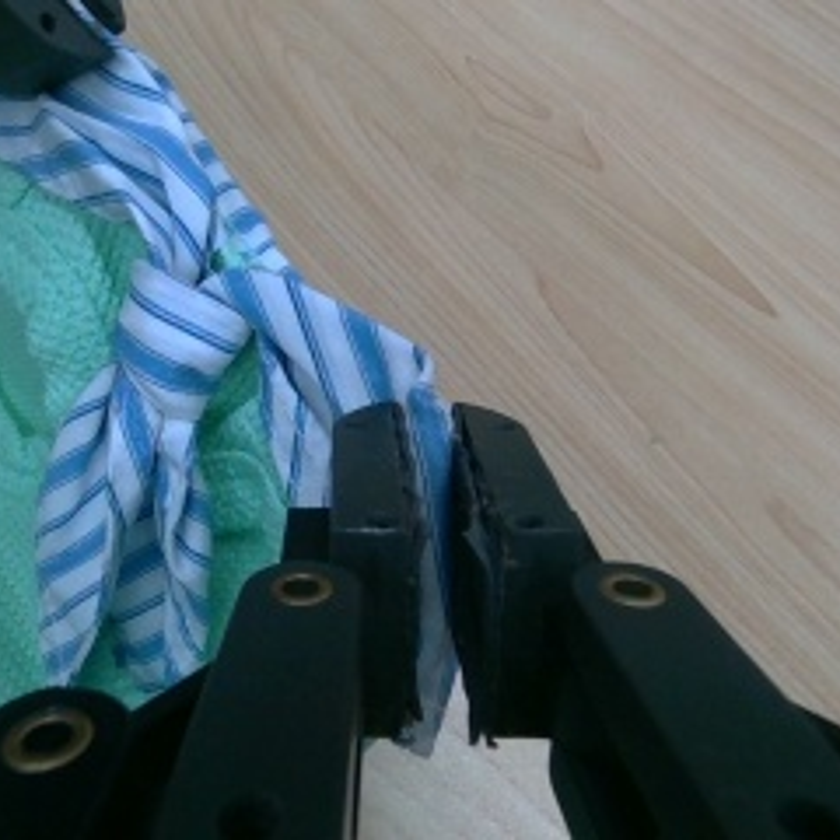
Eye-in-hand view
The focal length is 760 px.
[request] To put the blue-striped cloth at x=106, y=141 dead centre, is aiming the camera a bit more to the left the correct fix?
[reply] Yes
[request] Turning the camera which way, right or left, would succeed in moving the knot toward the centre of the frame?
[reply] Left
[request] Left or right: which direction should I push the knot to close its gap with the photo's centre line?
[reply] Right
